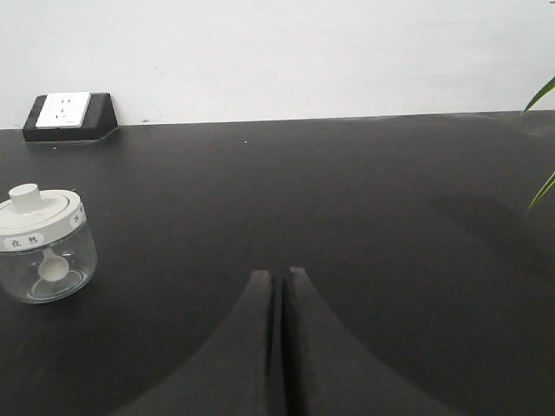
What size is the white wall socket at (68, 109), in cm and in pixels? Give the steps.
True size: about 8.9 cm
Opposite edges: (41, 111), (86, 109)
Apparent size = sqrt((86 - 41)^2 + (111 - 109)^2) = 45 px
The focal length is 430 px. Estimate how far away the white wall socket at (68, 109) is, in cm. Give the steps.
Distance = focal length * true size / apparent size = 430 * 8.9 / 45 = 85.0 cm
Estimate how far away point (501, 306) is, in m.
0.359
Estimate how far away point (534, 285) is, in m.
0.381
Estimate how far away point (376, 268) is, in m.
0.413
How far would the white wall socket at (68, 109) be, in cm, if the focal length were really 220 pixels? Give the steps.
Distance = focal length * true size / apparent size = 220 * 8.9 / 45 = 43.5 cm
